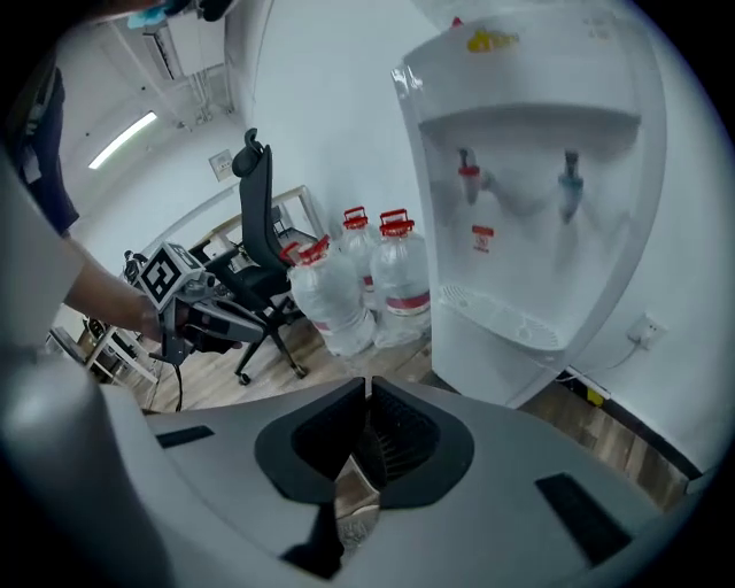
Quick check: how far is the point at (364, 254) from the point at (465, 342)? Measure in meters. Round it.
0.54
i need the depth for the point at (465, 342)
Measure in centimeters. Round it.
35
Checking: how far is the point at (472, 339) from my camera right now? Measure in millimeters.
318
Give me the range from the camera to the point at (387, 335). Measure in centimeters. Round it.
79
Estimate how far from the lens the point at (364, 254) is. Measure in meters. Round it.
0.74
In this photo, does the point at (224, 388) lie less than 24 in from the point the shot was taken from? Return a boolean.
False
